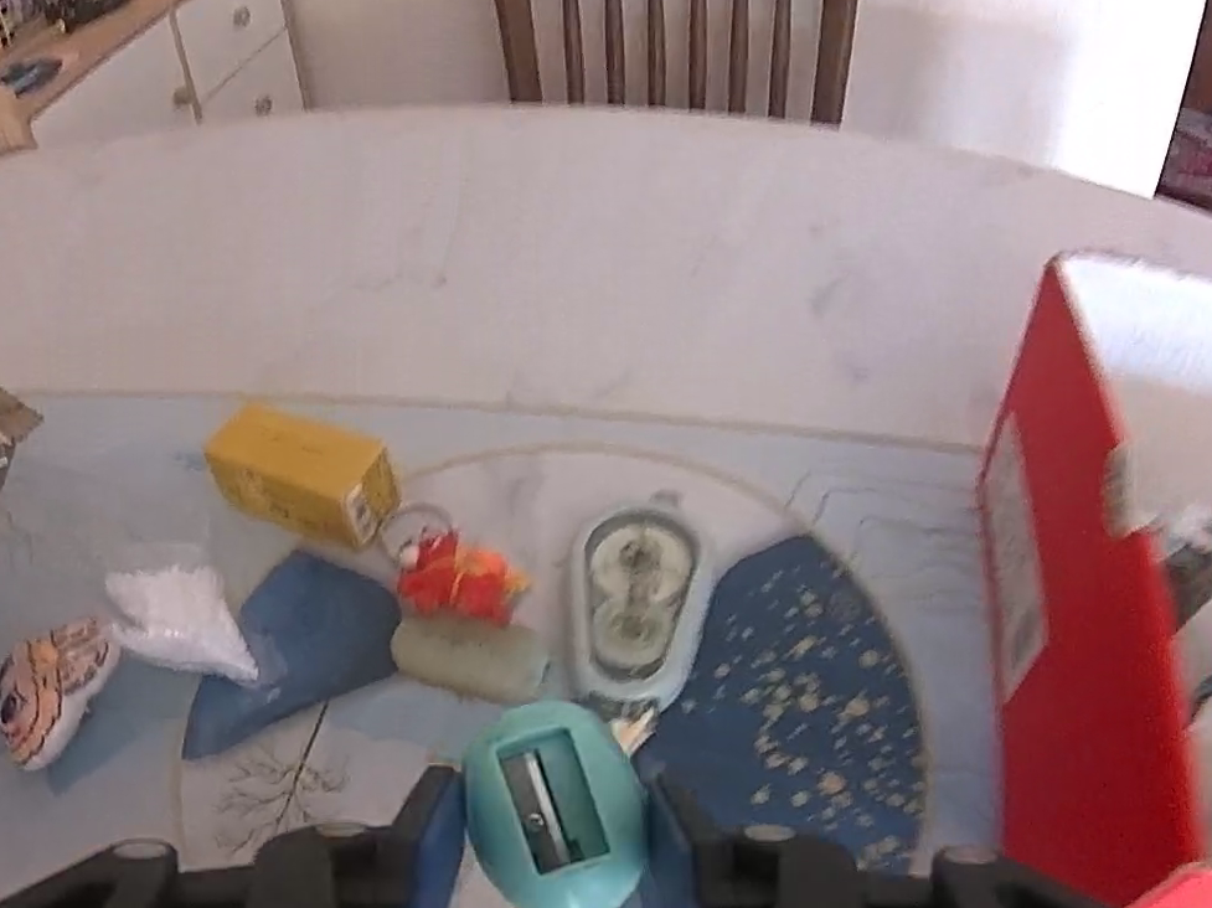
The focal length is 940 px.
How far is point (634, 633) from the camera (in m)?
0.300
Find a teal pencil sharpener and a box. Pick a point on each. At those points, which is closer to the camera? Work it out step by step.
Teal pencil sharpener: pixel (556, 796), depth ≈ 12.9 cm
Box: pixel (315, 478), depth ≈ 32.7 cm
Comparison: 12.9 < 32.7
Answer: teal pencil sharpener
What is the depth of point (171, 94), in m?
0.880
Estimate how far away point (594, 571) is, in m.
0.318
